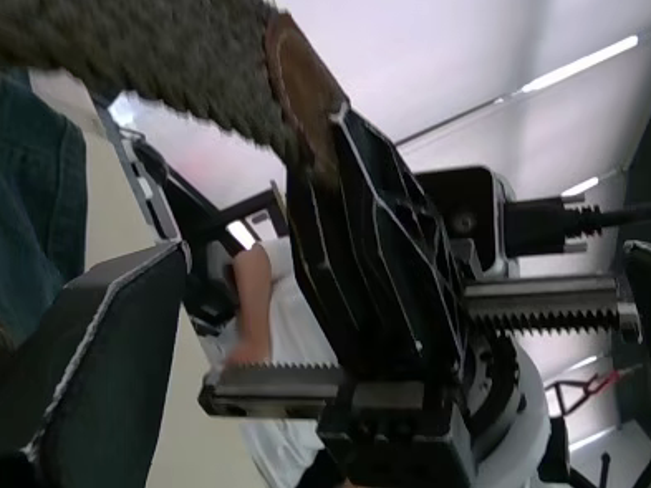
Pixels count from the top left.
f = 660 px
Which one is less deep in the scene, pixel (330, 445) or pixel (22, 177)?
Pixel (330, 445)
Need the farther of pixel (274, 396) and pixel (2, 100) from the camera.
Pixel (2, 100)
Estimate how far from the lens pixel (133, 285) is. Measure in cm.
8.3 cm
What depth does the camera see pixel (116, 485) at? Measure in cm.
7.6 cm
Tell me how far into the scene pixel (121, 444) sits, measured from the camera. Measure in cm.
7.8 cm
